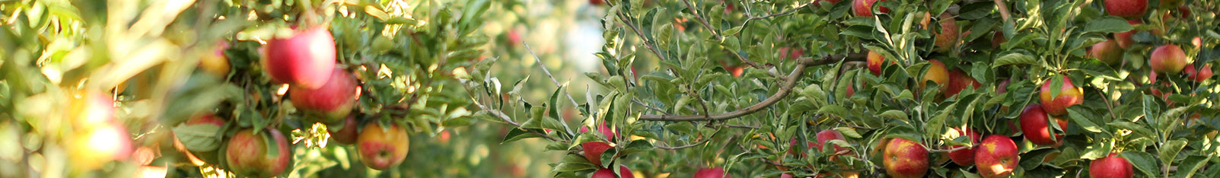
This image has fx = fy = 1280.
[request] Is the tree branch near (764, 103)'s width bigger than 0.023 m?
[reply] Nope.
